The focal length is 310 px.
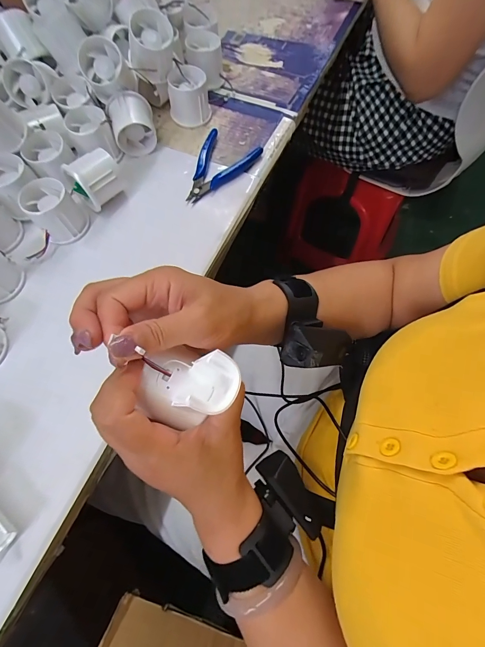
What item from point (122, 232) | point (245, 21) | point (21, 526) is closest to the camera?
point (21, 526)

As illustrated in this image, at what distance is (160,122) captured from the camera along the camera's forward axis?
454 millimetres

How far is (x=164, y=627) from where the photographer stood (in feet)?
0.97

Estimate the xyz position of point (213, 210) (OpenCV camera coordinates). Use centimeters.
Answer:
(-3.8, -14.4, 39.8)

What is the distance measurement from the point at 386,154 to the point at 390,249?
757 mm

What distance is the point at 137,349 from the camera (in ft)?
0.61

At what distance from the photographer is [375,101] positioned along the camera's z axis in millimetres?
630

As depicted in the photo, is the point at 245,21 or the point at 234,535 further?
the point at 245,21

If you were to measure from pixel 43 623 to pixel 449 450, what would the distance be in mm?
853

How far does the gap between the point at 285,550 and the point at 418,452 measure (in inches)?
4.96

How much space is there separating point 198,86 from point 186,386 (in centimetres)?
41.8

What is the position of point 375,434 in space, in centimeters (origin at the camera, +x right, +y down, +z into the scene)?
(9.1, 7.6, 21.2)

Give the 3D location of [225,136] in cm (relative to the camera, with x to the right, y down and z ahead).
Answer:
(-2.4, -26.5, 44.1)

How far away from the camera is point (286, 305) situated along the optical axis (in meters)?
0.26

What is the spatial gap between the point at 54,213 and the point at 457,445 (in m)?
0.41

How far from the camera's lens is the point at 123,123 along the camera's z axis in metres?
0.39

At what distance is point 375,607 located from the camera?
0.575 feet

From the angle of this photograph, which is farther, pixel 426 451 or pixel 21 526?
pixel 21 526

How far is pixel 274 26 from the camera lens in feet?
1.80

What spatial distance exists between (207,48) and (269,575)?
0.63m

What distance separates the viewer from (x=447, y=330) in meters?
0.21

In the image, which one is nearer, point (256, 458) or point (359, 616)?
point (359, 616)

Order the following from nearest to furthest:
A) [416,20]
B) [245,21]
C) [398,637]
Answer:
[398,637]
[416,20]
[245,21]
